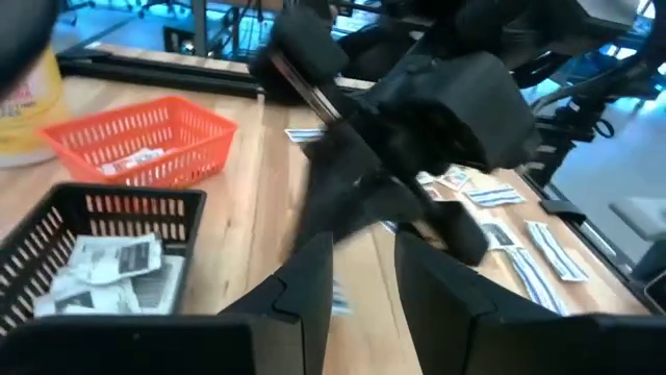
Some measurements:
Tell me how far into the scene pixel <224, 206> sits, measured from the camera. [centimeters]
Approximately 35.6 centimeters.

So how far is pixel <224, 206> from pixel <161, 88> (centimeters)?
The distance is about 33.3 centimeters.

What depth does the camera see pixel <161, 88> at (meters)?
Roughly 0.566 meters from the viewpoint.

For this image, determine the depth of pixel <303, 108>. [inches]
It's about 23.5 inches away.

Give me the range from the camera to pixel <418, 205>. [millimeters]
Somewhere near 201 millimeters.

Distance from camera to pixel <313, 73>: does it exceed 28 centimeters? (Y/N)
N

